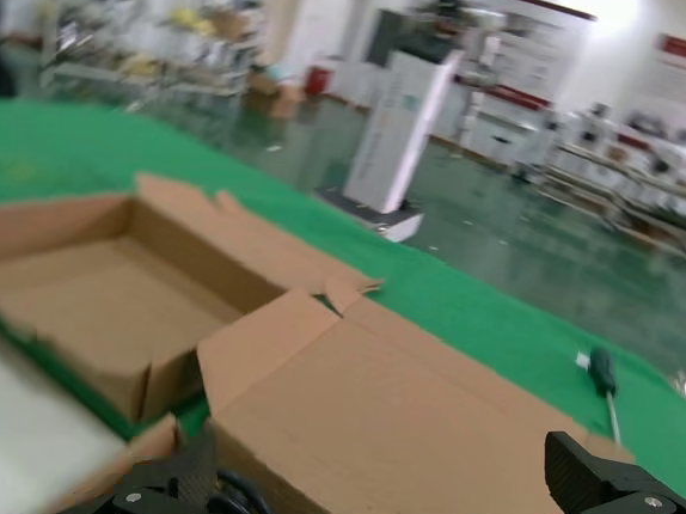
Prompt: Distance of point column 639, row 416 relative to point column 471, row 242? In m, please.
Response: 3.28 m

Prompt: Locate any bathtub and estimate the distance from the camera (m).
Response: no bathtub in this image

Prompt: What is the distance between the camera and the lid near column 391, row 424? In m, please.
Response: 0.35 m

